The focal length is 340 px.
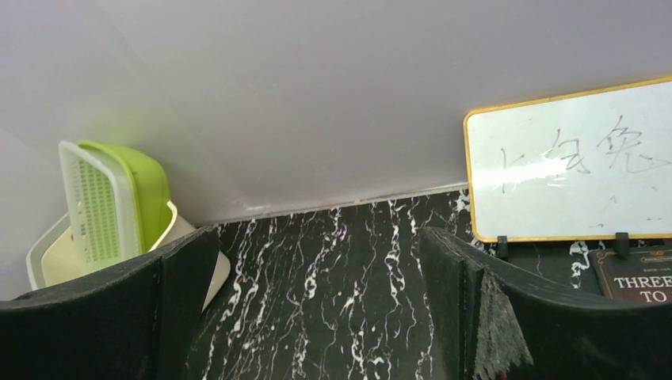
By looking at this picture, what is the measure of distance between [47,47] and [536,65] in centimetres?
78.7

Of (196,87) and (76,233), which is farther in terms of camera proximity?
(76,233)

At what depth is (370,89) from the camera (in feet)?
1.805

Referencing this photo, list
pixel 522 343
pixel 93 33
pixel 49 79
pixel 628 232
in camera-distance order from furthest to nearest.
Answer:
pixel 49 79 → pixel 93 33 → pixel 628 232 → pixel 522 343

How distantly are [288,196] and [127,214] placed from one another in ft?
1.046

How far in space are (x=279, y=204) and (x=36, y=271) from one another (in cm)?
50.7

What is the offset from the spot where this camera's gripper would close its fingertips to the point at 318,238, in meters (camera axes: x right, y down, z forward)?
(-0.027, 0.075, 0.554)

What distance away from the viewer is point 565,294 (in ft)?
0.251

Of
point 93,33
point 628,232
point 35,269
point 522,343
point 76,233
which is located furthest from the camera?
point 76,233

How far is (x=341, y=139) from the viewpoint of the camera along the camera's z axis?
0.636 metres

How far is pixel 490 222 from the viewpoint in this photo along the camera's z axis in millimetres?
531

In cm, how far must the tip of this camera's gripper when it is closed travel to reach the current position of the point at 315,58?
43.8

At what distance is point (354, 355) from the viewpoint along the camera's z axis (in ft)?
1.735

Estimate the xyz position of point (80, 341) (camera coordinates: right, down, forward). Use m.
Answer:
(-0.050, 0.029, 0.066)

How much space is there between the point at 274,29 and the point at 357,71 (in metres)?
0.137

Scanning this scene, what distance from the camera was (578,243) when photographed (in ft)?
1.648

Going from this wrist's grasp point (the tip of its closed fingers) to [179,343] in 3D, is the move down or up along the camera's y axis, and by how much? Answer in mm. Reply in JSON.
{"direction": "down", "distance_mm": 31}

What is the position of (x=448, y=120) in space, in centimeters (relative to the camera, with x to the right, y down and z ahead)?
(18.7, -12.1, 56.9)

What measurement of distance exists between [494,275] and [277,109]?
0.566 meters

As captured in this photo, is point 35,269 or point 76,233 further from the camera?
point 76,233

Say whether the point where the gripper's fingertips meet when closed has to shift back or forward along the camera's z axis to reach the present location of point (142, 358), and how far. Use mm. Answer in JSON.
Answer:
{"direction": "back", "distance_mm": 61}

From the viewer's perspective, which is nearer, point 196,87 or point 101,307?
point 101,307

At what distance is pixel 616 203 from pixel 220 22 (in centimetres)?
61.9

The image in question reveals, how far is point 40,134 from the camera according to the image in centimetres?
75.1

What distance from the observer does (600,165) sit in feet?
1.562

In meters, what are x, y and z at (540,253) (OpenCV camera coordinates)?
(0.308, 0.091, 0.514)

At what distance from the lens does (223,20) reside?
50.4 centimetres
